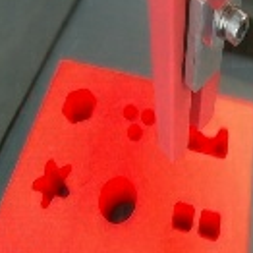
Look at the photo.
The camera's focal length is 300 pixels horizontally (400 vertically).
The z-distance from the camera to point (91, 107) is 36.4 centimeters.
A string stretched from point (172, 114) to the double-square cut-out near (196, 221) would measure 14.0 centimeters.
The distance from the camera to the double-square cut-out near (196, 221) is 27.3 centimeters.
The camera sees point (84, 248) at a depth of 27.6 centimeters.
